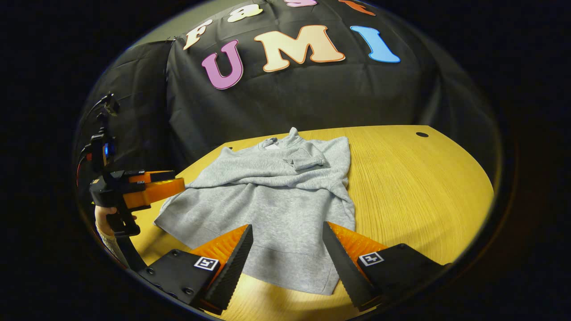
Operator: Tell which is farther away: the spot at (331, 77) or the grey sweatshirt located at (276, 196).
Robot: The spot at (331, 77) is the more distant one.
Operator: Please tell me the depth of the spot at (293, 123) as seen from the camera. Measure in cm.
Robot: About 64.1 centimetres from the camera.
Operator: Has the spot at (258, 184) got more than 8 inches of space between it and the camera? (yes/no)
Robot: yes
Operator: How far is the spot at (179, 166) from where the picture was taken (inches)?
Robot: 34.4 inches from the camera.
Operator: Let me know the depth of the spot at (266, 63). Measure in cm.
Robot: Somewhere near 48.9 centimetres.
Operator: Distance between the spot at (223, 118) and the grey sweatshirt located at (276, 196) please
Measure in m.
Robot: That's roughly 0.648 metres.
